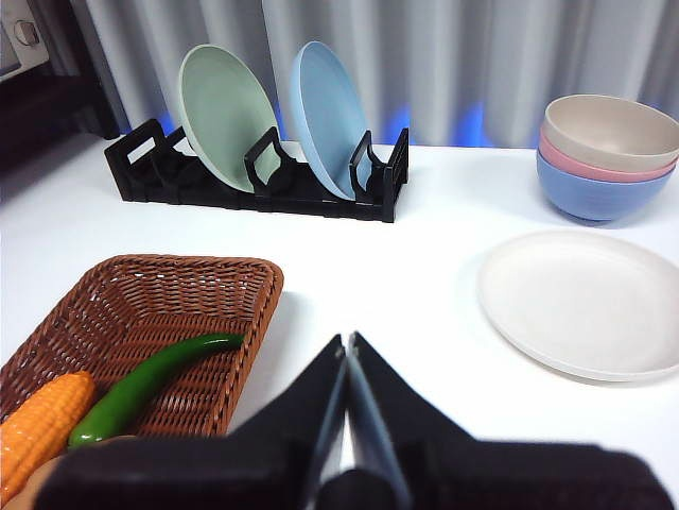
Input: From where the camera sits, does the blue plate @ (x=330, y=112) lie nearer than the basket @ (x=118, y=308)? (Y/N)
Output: N.
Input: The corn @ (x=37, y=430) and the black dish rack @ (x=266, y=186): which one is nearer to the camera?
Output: The corn.
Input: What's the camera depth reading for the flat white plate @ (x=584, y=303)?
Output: Around 47.2 centimetres.
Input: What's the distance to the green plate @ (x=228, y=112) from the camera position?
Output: Around 66.4 centimetres.
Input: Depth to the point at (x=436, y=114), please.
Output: Around 75.0 centimetres.
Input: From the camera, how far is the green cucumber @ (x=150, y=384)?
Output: Around 38.1 centimetres.
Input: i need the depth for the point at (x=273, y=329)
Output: Around 48.0 centimetres.
